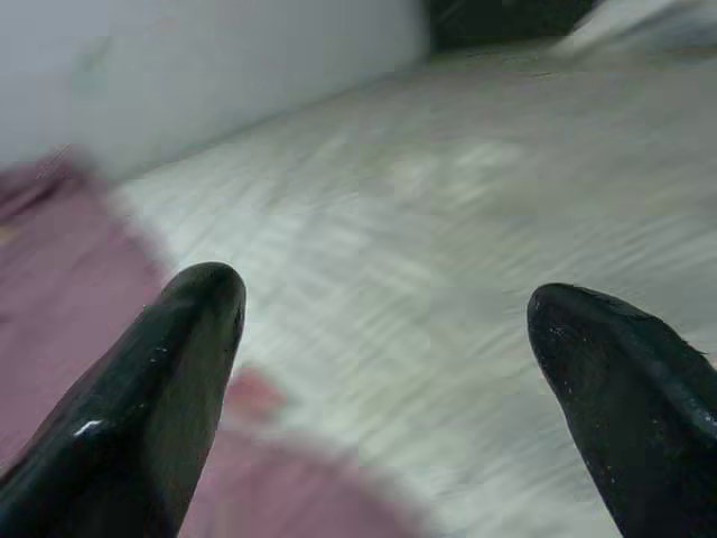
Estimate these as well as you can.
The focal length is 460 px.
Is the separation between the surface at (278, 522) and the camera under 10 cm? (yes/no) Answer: No.
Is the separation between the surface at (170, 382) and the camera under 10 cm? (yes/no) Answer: Yes.
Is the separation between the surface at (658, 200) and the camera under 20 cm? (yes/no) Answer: No.
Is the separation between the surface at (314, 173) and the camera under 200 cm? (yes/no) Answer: Yes.
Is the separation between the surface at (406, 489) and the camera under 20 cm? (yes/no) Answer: No.
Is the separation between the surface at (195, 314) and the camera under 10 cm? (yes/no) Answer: Yes.
